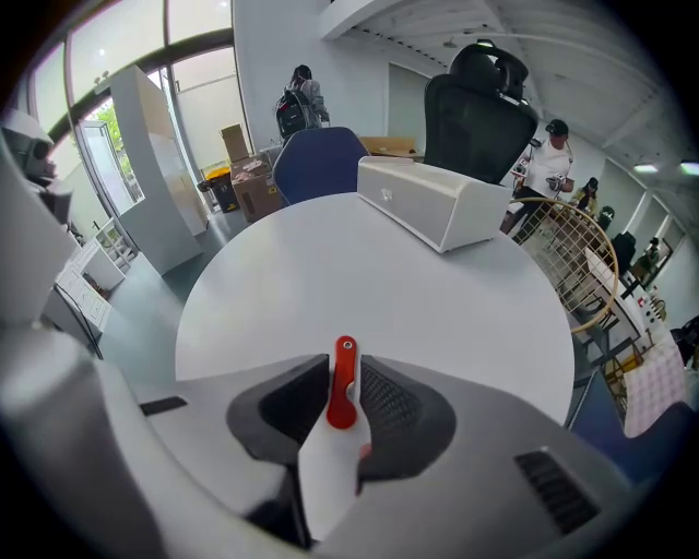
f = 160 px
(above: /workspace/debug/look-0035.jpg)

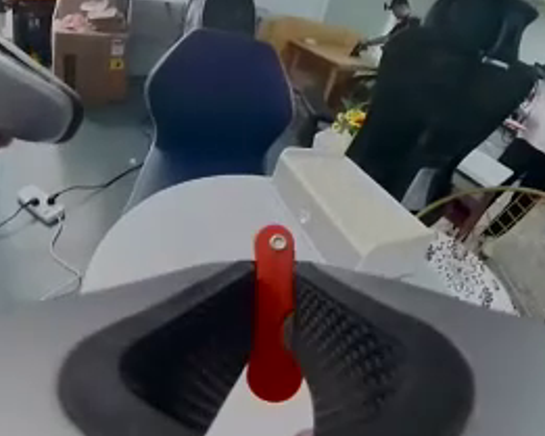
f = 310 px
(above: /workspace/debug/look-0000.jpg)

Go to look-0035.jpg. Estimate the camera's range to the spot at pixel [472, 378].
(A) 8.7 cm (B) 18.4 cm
A

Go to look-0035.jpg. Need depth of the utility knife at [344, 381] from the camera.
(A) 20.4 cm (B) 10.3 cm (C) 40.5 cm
B

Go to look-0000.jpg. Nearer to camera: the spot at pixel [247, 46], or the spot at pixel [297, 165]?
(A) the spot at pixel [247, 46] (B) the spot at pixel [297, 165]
B

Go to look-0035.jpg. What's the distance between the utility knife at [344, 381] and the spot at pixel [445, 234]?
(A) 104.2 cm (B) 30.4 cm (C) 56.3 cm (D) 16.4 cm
D

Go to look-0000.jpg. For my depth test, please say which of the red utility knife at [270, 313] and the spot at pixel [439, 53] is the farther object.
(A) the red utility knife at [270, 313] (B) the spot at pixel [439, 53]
B

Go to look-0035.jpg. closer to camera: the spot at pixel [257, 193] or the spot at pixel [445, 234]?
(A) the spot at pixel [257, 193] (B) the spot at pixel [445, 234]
B

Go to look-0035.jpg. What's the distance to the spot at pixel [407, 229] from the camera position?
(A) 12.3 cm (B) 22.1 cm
B

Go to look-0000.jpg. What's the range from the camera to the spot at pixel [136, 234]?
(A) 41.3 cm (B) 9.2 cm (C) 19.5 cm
A

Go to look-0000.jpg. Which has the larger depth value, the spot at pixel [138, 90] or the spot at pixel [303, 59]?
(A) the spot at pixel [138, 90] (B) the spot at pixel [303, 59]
B

